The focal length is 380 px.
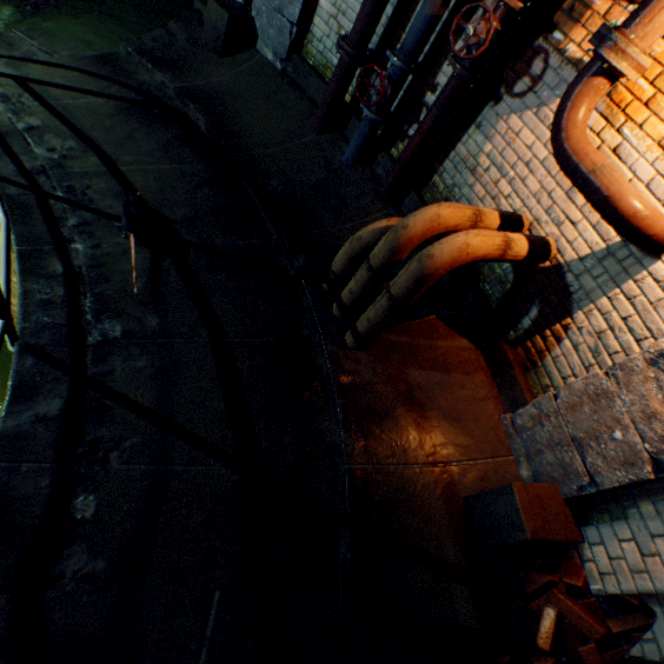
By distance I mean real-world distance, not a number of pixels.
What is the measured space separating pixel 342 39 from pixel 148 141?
216cm

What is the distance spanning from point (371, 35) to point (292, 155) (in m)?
1.37

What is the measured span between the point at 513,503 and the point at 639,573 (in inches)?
27.2

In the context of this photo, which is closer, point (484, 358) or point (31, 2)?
point (484, 358)

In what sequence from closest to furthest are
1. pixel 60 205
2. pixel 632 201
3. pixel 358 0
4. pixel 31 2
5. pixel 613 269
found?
pixel 632 201 → pixel 613 269 → pixel 60 205 → pixel 358 0 → pixel 31 2

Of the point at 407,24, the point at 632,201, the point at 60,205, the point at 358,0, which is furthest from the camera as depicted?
the point at 358,0

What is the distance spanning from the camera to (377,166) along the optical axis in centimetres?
429

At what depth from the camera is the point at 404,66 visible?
11.2 ft

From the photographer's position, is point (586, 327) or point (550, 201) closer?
point (586, 327)

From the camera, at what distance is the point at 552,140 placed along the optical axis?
252 cm

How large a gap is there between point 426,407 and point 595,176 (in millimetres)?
1964

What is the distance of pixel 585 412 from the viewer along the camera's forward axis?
244cm

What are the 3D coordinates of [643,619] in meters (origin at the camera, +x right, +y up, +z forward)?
(1.75, -1.62, 2.10)

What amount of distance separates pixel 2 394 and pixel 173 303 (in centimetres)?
945

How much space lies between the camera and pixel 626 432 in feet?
7.26

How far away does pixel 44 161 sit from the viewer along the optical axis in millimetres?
3018

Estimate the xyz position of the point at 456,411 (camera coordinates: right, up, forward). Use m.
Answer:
(1.02, -0.65, 3.09)

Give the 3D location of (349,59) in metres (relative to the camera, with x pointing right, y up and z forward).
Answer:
(0.17, 2.72, 3.75)

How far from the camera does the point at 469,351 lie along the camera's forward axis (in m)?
3.34

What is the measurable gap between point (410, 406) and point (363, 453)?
607 millimetres

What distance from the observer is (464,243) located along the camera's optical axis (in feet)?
7.87

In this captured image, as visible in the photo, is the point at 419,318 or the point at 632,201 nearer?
the point at 632,201

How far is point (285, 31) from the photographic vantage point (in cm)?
440
